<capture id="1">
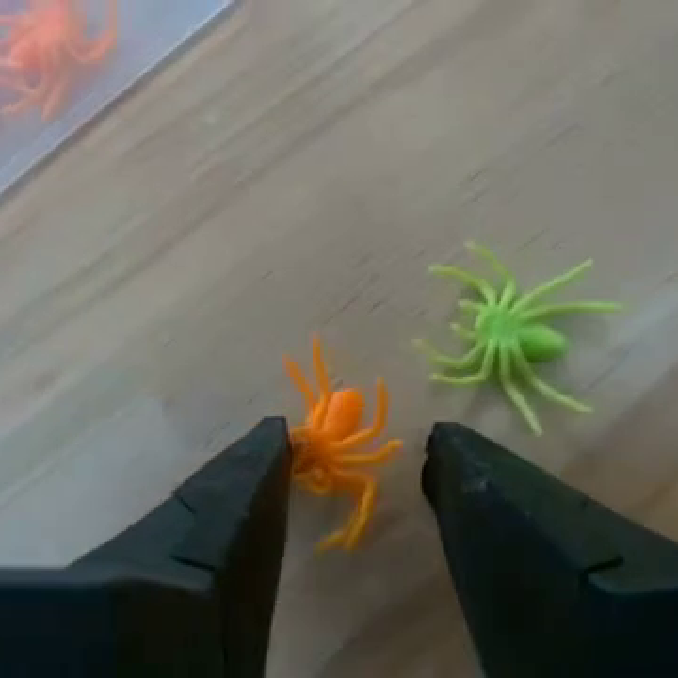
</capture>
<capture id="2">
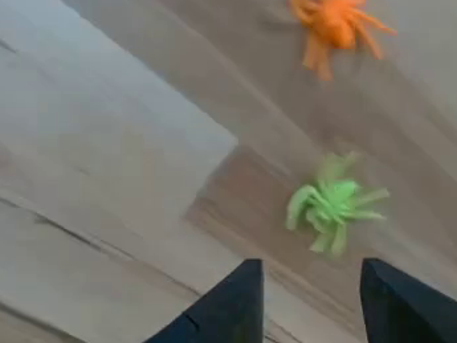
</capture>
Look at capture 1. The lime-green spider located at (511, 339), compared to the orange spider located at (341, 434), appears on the right side in the image.
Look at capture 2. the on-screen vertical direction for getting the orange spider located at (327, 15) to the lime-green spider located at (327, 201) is down
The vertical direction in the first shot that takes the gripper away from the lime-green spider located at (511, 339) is down.
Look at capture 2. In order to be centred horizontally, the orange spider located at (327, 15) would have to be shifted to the left.
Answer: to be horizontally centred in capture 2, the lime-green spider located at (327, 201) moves left.
